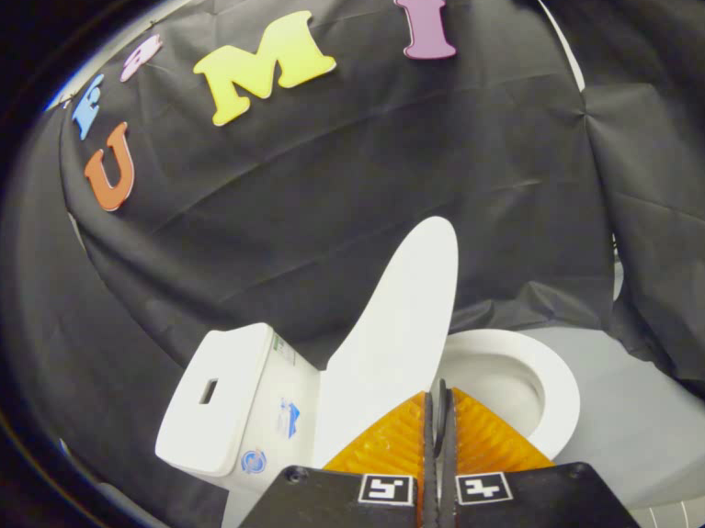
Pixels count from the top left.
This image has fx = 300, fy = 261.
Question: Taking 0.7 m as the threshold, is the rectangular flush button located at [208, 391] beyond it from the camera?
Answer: nope

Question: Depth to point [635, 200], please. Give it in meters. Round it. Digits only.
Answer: 0.47

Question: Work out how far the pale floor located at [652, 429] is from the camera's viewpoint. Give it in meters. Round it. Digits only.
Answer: 0.35

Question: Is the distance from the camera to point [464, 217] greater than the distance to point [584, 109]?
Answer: yep

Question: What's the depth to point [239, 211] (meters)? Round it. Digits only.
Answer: 0.92

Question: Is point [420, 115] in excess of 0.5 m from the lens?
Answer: yep

